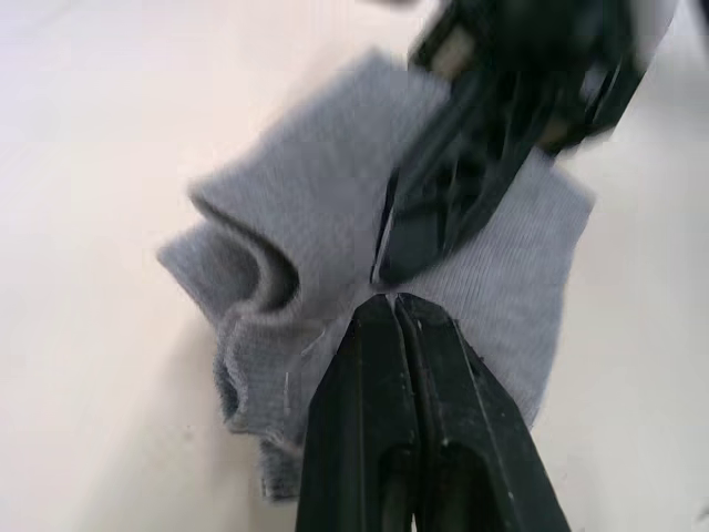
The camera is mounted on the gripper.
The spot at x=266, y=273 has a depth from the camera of 3.3 in.
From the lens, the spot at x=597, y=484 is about 4.7 in away.
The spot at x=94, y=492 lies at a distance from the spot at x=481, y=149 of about 5.2 in.
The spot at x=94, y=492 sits 4.4 in from the camera.
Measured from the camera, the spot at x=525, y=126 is 4.6 in away.
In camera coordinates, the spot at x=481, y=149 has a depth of 4.4 in.
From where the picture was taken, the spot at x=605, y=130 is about 5.1 in away.
